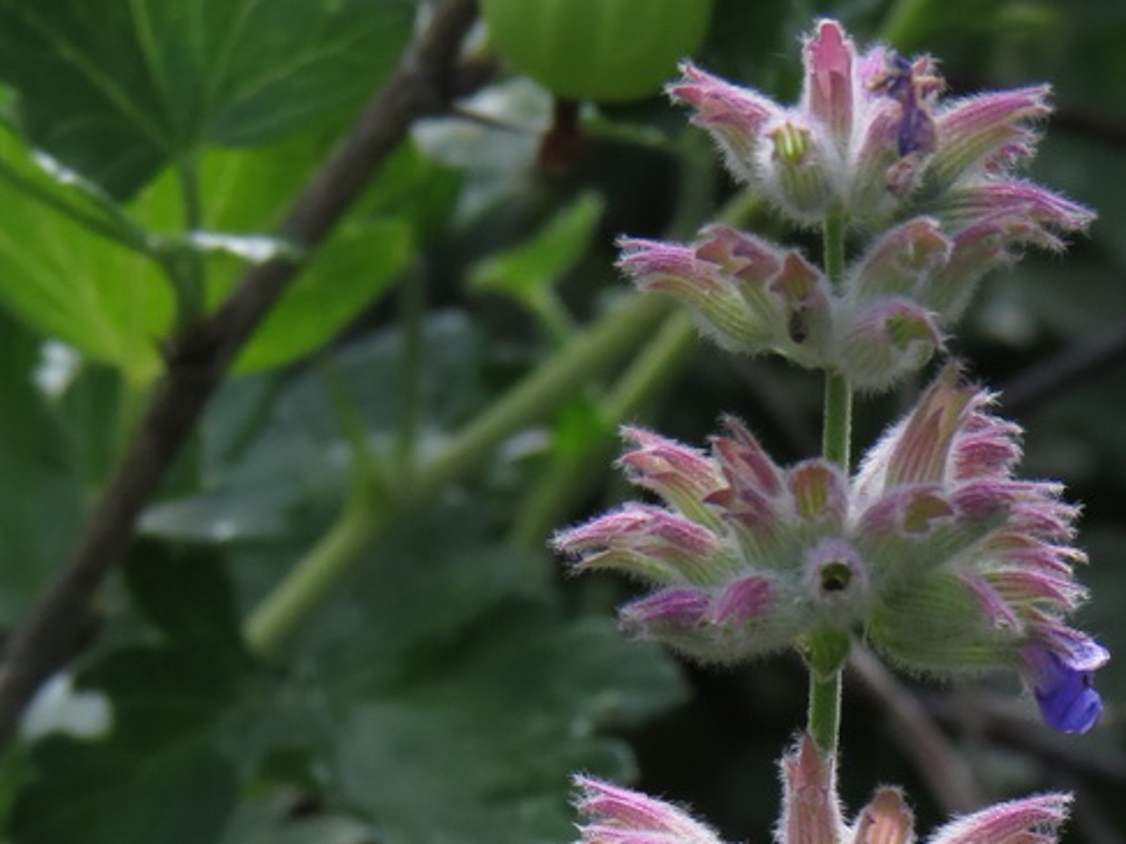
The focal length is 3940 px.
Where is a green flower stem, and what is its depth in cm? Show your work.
Location: (840, 458)
Edge pixels: (826, 750), (840, 213)
Size in the image = √((840 - 826)² + (750 - 213)²) = 537 px
Real size ≈ 2.6 cm
Depth = focal length · real size / size in the image = 3940 · 2.6 / 537 = 19.1 cm
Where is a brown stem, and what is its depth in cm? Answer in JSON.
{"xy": [193, 401], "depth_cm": 26.4}
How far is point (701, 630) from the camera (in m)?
0.192
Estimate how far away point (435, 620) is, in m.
0.278
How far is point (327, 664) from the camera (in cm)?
28.1
